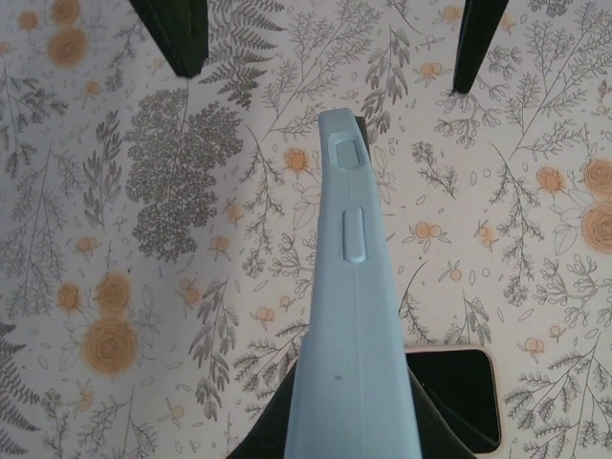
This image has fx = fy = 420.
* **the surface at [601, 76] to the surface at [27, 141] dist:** 50cm
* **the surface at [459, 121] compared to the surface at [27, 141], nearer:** The surface at [459, 121]
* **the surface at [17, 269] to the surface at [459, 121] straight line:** 39cm
